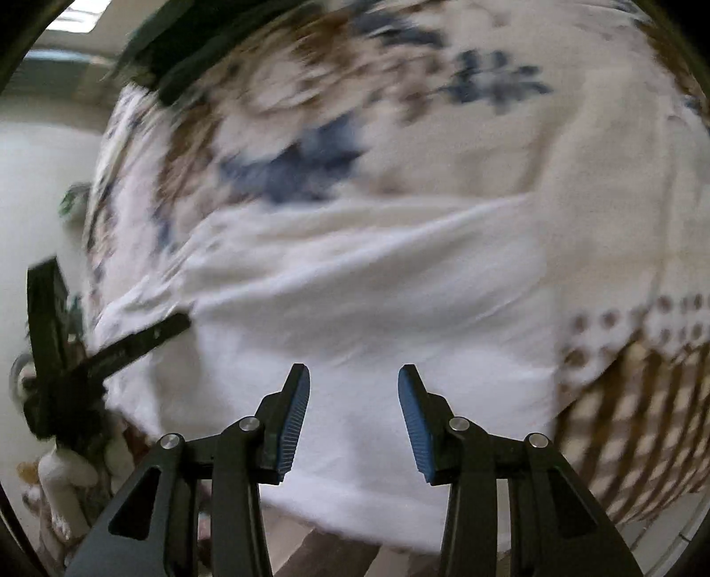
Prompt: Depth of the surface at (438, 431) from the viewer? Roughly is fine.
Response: 7 cm

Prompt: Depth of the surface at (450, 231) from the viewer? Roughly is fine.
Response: 14 cm

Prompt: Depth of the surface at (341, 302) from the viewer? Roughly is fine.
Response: 17 cm

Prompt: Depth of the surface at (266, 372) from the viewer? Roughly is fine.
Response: 20 cm

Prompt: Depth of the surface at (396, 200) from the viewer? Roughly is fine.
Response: 15 cm

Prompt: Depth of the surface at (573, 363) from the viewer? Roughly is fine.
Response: 12 cm

